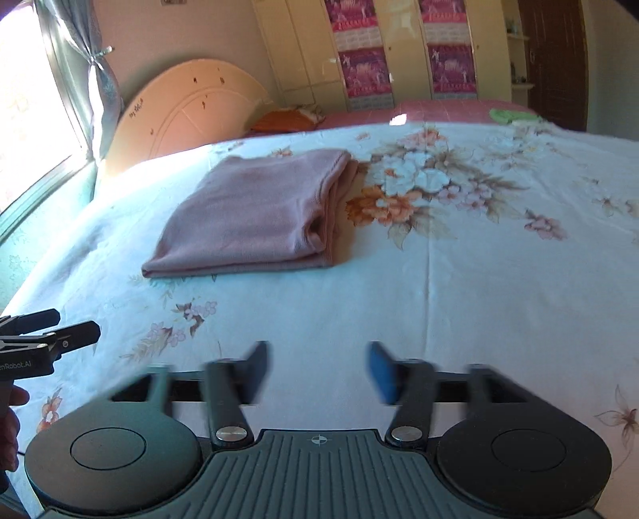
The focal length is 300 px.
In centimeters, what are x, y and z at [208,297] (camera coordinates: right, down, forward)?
(-10.7, 1.8, 27.5)

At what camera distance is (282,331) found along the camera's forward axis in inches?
8.88

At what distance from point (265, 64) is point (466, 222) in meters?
2.579

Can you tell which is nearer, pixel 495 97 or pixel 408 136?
pixel 408 136

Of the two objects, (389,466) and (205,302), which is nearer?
(389,466)

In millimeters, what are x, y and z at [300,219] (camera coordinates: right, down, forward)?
(-20, -58, 294)

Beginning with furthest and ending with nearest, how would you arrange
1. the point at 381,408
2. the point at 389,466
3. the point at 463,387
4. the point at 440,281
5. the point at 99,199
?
1. the point at 99,199
2. the point at 440,281
3. the point at 381,408
4. the point at 463,387
5. the point at 389,466

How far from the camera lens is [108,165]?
0.869m

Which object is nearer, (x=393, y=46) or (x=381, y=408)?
(x=381, y=408)

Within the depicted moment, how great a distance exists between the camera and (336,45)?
1.941 meters

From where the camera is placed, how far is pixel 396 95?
2.159m

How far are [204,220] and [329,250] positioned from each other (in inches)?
6.80

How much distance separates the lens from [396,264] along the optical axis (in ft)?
0.821

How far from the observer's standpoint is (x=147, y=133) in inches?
40.85

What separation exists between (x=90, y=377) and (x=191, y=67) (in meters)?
1.642

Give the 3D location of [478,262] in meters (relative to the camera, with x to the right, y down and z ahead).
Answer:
(0.133, -0.014, 0.229)

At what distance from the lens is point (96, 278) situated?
1.224 feet

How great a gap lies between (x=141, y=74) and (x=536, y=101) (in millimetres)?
3290

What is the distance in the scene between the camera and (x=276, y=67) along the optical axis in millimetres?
2150

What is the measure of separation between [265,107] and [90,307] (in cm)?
217.7

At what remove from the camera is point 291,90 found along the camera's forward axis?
90.38 inches

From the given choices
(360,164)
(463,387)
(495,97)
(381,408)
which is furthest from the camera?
(495,97)

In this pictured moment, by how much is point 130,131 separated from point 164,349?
1.167 meters
